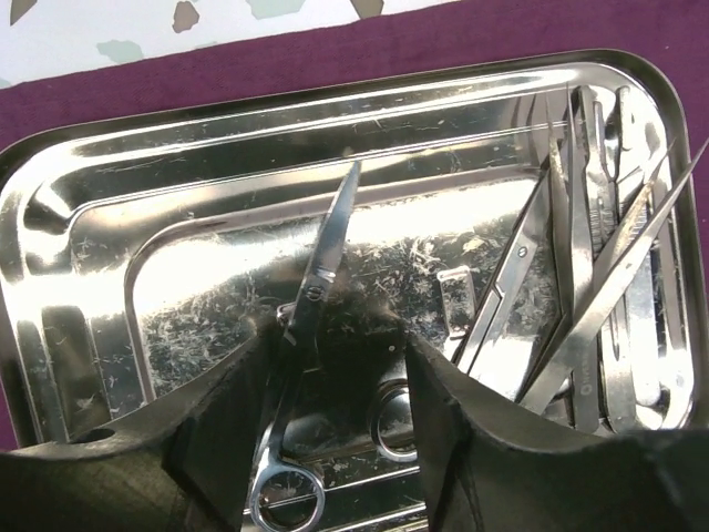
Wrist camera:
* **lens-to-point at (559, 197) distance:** 6.4 inches.
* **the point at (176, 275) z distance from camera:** 5.9 inches.
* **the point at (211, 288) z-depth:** 5.9 inches.
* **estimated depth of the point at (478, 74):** 6.2 inches.
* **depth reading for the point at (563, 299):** 6.5 inches.
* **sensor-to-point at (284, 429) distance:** 6.1 inches.
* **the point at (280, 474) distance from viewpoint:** 6.1 inches.
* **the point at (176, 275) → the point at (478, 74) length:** 5.1 inches.
